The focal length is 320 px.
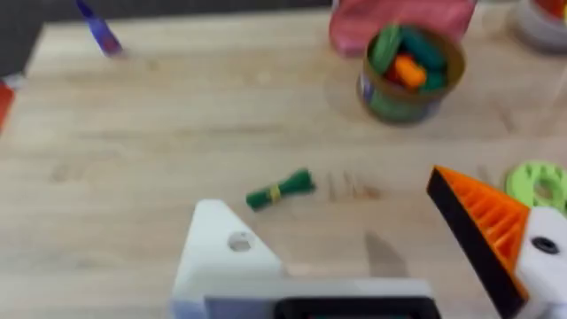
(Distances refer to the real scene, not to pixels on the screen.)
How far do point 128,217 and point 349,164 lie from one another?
1.125 feet

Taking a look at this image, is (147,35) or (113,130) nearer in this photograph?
(113,130)

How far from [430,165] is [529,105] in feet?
0.670

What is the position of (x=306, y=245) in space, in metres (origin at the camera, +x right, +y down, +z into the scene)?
(0.036, 0.116, 0.448)

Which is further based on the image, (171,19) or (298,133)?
(171,19)

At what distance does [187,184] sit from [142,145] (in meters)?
0.112

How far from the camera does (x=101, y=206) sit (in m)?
0.493

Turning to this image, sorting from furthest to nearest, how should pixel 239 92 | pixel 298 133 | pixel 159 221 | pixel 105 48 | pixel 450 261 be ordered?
pixel 105 48
pixel 239 92
pixel 298 133
pixel 159 221
pixel 450 261

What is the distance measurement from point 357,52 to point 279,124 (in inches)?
8.19

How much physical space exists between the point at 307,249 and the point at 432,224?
6.99 inches

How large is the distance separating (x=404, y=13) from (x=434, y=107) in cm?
18.2

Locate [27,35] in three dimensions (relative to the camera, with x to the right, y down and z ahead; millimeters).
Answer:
(-1334, -671, 1694)

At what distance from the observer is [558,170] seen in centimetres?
45.0

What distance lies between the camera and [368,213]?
0.462m

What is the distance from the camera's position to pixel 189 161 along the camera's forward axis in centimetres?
51.7

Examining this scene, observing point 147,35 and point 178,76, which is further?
point 147,35

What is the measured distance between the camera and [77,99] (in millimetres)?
589

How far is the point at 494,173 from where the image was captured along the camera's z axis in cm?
47.5

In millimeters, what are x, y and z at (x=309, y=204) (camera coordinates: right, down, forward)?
(42, 61, 474)

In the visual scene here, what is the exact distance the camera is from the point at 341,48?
1.923 ft

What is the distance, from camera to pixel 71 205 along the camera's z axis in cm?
49.7

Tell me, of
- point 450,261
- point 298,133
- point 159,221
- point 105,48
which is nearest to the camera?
point 450,261

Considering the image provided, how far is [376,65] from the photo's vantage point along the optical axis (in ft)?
1.581
